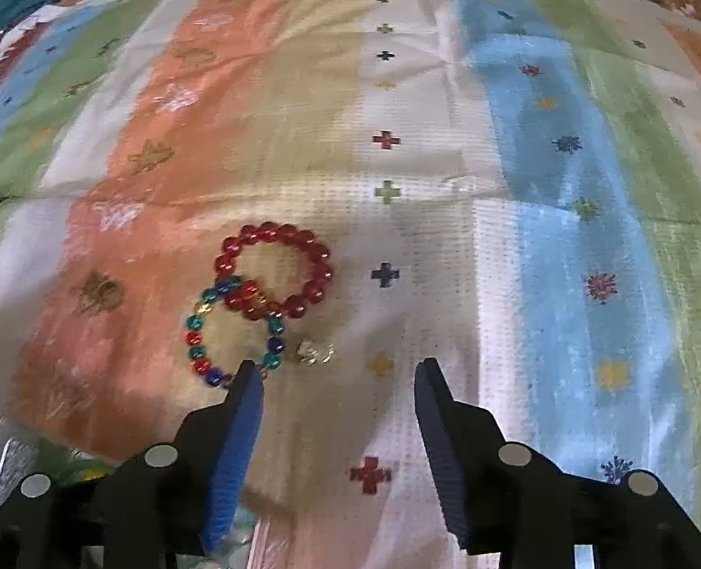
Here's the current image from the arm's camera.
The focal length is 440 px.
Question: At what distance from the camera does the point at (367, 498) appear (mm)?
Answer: Depth: 196 millimetres.

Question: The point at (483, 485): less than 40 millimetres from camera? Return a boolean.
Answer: false

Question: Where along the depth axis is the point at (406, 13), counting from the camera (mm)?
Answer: Roughly 400 millimetres.

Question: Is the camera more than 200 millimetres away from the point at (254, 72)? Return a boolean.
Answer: true

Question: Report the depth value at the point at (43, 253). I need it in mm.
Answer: About 270 millimetres from the camera.

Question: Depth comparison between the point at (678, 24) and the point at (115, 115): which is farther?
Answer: It's the point at (678, 24).

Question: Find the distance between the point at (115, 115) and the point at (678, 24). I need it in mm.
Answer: Estimated: 766 millimetres.

